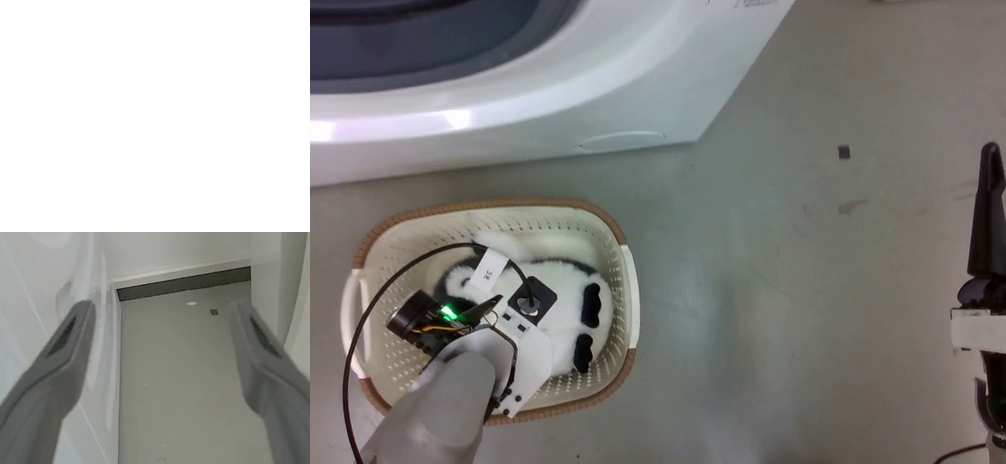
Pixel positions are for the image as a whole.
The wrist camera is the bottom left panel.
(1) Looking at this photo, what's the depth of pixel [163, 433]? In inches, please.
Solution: Pixel [163, 433] sits about 23.8 in away.
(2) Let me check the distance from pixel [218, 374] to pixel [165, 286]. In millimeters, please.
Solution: Around 296 mm, point to point.
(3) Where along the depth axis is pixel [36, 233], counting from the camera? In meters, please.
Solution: Approximately 0.337 m.
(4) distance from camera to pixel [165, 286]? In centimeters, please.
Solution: It's roughly 85.7 cm from the lens.
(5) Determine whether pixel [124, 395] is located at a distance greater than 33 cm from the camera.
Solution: yep
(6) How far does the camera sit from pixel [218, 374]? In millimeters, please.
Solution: Roughly 668 mm.
